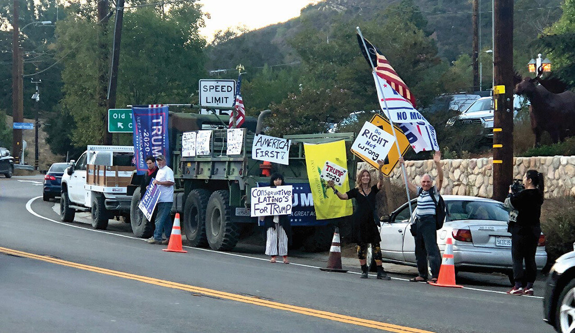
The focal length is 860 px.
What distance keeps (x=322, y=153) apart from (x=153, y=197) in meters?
4.04

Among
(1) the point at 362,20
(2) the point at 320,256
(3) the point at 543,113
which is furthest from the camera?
(1) the point at 362,20

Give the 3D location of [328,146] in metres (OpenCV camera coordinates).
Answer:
(0.81, -0.40, 17.23)

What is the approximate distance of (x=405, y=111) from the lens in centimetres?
1509

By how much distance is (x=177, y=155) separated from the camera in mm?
19844

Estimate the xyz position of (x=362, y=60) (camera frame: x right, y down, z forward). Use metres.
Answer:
(2.68, -3.80, 30.69)

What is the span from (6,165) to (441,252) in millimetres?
38771

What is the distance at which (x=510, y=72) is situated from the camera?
51.0 ft

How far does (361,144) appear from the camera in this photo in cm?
1490

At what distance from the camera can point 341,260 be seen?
14.8 meters

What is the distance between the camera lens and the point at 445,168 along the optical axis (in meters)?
22.0

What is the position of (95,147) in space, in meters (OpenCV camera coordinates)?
(-5.20, -0.51, 23.28)

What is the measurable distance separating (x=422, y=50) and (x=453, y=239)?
1754 cm

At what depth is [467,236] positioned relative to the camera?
42.2ft

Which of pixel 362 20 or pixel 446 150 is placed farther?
pixel 362 20

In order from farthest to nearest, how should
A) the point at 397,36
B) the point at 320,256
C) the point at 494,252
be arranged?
1. the point at 397,36
2. the point at 320,256
3. the point at 494,252

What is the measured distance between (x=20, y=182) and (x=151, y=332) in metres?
37.2

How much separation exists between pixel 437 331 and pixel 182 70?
121 ft

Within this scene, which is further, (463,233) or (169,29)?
(169,29)

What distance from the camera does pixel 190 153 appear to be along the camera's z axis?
1878 centimetres

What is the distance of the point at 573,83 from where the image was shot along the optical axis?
2594cm

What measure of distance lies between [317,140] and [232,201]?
233 cm

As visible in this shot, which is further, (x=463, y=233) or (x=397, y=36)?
(x=397, y=36)
